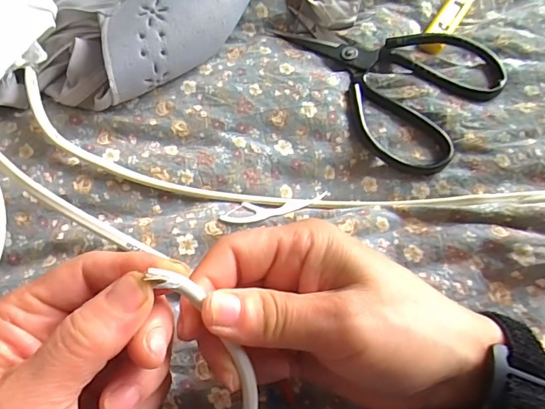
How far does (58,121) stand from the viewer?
0.978 feet

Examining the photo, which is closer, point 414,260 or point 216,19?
point 414,260

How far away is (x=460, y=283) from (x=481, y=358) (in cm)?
8.0

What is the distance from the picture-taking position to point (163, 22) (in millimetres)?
293

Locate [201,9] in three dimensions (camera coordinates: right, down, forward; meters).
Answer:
(-0.050, -0.138, 0.302)

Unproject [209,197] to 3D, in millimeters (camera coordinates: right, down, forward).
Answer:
(-43, -4, 291)

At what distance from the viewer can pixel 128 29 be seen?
0.952 ft

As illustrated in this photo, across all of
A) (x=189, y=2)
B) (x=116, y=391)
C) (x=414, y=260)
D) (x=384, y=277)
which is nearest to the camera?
(x=116, y=391)

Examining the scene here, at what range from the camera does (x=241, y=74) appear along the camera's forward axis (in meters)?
0.320

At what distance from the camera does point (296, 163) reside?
12.03 inches

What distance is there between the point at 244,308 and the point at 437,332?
0.255 ft

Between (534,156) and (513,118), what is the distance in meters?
0.030

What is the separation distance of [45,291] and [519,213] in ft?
0.836

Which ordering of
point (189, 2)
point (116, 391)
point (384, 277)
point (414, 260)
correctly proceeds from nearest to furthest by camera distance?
point (116, 391)
point (384, 277)
point (414, 260)
point (189, 2)

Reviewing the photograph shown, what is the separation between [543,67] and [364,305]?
26.1cm

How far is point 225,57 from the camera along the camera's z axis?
33.3 cm

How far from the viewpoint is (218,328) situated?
16.6 cm

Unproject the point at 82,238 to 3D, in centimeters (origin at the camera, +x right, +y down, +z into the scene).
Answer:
(-11.8, 2.1, 26.7)

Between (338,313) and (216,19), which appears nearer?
(338,313)

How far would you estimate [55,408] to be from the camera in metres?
0.142

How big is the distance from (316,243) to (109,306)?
0.284 ft

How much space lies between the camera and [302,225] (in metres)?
0.194
